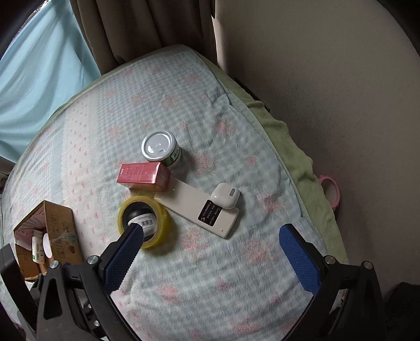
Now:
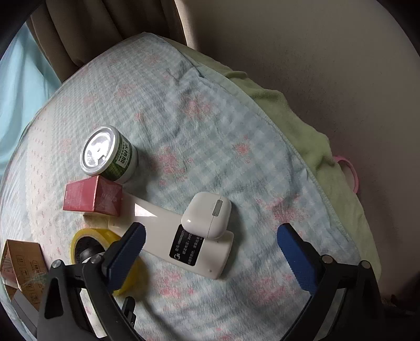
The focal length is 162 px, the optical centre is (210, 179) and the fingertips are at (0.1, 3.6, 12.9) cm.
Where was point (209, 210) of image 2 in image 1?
[228, 192]
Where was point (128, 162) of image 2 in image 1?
[177, 157]
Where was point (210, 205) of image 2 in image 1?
[228, 190]
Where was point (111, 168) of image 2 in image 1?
[167, 159]
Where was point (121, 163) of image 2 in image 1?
[173, 157]
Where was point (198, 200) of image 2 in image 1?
[221, 186]
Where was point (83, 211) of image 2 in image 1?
[139, 184]
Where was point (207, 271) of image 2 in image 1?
[220, 230]
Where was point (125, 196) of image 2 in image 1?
[171, 178]
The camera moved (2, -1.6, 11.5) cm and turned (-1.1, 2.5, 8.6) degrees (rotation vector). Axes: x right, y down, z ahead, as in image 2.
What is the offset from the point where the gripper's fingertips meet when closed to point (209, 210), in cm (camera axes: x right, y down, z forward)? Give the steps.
Match in image 1: (228, 192)
Lens distortion: small
With the camera's turn undone = (228, 192) rotated by (1.1, -2.5, -8.6) degrees = (222, 187)
Shift in y = 187 − 210 = -23 px
Pixels from centre = 187 − 179 = 8 px
Depth = (focal length × move down − pixels from centre × move ahead) / shift = (162 × (-1.6) − 8 × 11.5) / (-23) = (-259.2 − 92) / (-23) = -351.2 / (-23) = 15.3 cm
Right of the camera = (x − centre x) × depth / focal length = (209 − 210) × 15.3 / 162 = -0.1 cm
Down from the camera = (y − centre y) × depth / focal length = (210 − 179) × 15.3 / 162 = 2.9 cm
Offset = (right, down, depth) − fingertips = (-0.1, 2.9, 15.3) − (0.1, 3.6, 12.9) = (-0.2, -0.7, 2.4) cm
Is that point where the fingertips would close? no
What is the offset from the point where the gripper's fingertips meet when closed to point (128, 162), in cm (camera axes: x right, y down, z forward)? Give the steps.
Match in image 1: (177, 157)
Lens distortion: too large to triangulate
Depth ≈ 17.3 cm
Right of the camera ≈ -9.7 cm
Down from the camera ≈ -1.9 cm
Offset = (right, down, depth) − fingertips = (-9.7, -1.9, 17.3) − (0.1, 3.6, 12.9) = (-9.8, -5.5, 4.4) cm
Is that point where the fingertips would close? no
